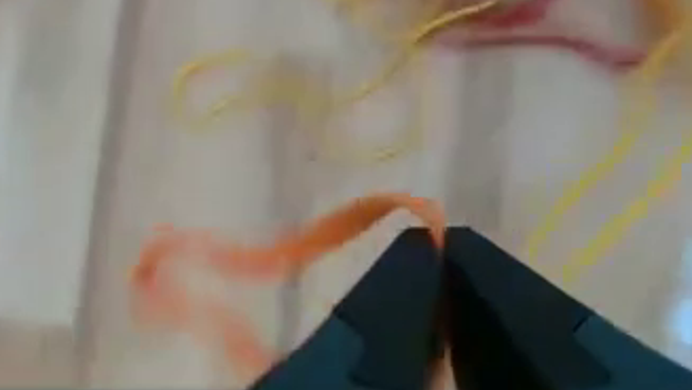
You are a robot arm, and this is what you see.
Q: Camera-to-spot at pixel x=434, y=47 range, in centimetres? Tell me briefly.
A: About 23.6 cm.
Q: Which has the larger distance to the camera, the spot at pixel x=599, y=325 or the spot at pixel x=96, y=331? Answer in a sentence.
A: It's the spot at pixel x=96, y=331.
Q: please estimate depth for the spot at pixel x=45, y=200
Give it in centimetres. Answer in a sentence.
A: Its depth is about 26.8 cm.
